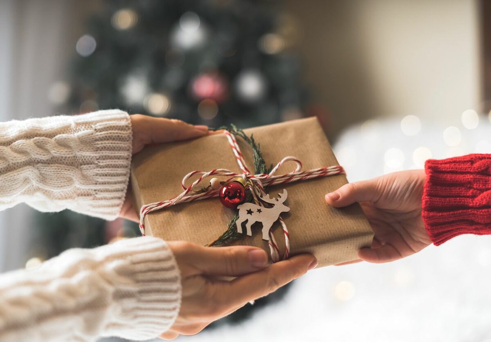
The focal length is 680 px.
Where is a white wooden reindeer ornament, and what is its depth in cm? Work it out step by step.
Pixel: (262, 214)
Endpoints: (237, 226), (287, 194)
Span in the image = √((287 - 237)² + (226 - 194)²) = 59 px
Real span ≈ 4.9 cm
Depth = focal length · real span / span in the image = 680 · 4.9 / 59 = 56.5 cm
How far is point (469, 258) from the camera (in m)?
0.762
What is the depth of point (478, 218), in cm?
58.8
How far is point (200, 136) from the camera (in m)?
0.620
